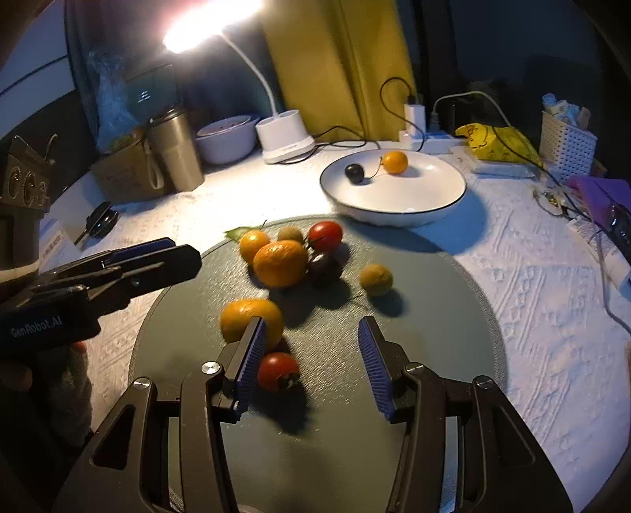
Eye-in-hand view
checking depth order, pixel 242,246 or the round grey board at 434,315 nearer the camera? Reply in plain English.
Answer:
The nearer to the camera, of pixel 242,246 and the round grey board at 434,315, is the round grey board at 434,315.
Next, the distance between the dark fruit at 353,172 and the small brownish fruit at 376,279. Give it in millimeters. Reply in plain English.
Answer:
The dark fruit at 353,172 and the small brownish fruit at 376,279 are 179 mm apart.
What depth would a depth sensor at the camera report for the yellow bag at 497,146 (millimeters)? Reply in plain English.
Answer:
From the viewpoint of this photo, the yellow bag at 497,146 is 254 mm away.
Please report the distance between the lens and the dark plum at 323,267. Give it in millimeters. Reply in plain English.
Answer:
In camera coordinates, the dark plum at 323,267 has a depth of 185 mm.
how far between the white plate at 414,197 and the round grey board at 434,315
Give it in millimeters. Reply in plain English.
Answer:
Straight-line distance, the white plate at 414,197 to the round grey board at 434,315: 158 mm.
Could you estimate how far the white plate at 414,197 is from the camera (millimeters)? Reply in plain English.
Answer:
From the look of it, the white plate at 414,197 is 264 mm from the camera.
